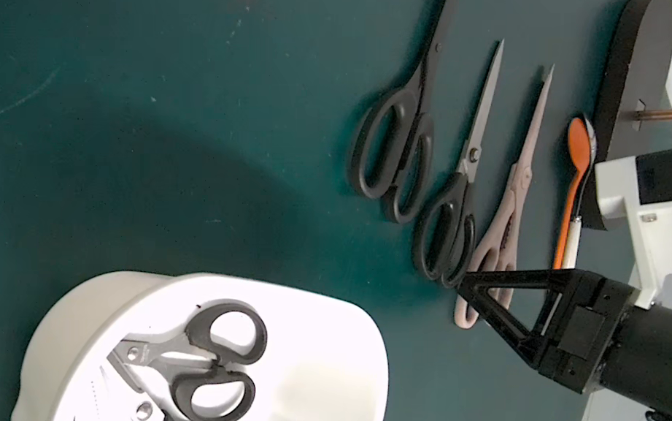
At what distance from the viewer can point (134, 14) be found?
0.19m

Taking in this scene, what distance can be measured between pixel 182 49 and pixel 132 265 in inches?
3.45

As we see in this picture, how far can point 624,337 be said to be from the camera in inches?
13.30

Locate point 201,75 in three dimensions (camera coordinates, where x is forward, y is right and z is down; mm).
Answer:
(214, -59, -55)

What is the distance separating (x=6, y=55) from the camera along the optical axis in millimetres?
150

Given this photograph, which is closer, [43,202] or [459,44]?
[43,202]

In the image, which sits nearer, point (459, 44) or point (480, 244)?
point (459, 44)

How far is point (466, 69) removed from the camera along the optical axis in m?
0.38

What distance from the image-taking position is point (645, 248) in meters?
0.35

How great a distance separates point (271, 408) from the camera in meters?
0.25

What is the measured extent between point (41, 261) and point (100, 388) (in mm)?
54

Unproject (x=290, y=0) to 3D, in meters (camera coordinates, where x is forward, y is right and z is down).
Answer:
(0.251, -0.025, -0.093)

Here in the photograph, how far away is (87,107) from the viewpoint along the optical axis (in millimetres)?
174

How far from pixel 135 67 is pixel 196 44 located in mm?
32

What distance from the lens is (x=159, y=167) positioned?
20.1 cm

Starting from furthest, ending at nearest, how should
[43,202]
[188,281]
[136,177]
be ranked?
[136,177] → [43,202] → [188,281]

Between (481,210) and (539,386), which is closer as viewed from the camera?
(481,210)

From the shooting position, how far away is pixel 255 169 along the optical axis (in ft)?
0.80

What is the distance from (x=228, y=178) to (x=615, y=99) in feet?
1.49

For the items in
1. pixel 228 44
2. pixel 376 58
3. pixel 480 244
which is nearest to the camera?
pixel 228 44

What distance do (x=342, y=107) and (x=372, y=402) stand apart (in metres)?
0.15

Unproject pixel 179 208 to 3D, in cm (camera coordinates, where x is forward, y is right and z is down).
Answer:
(21.1, -6.9, -0.2)
